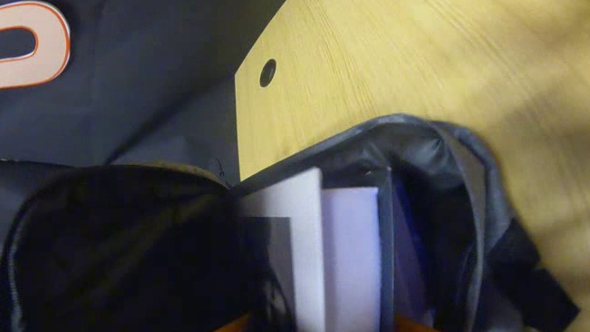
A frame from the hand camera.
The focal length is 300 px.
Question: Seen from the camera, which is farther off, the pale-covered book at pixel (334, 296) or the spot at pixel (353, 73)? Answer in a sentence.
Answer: My answer is the spot at pixel (353, 73).

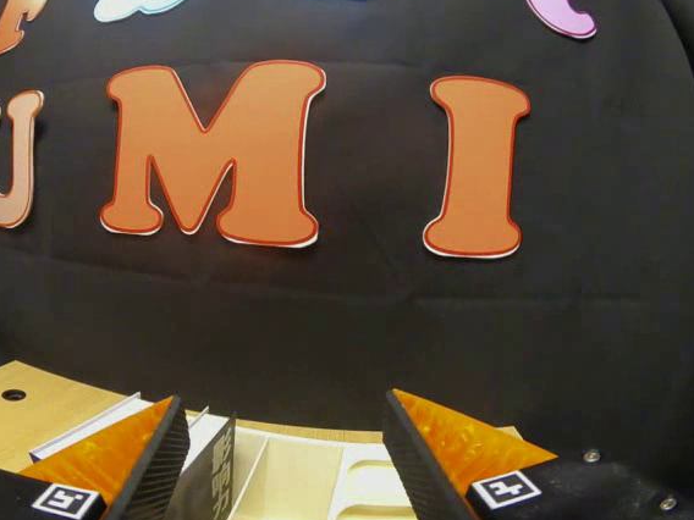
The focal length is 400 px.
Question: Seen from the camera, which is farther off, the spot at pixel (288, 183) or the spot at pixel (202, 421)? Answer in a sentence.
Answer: My answer is the spot at pixel (288, 183).

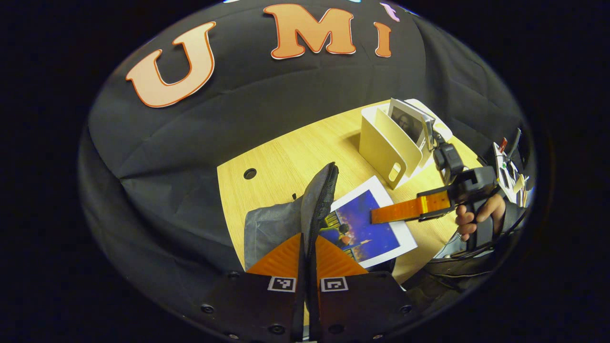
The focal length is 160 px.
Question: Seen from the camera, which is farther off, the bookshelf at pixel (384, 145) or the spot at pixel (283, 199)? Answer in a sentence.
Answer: My answer is the spot at pixel (283, 199).

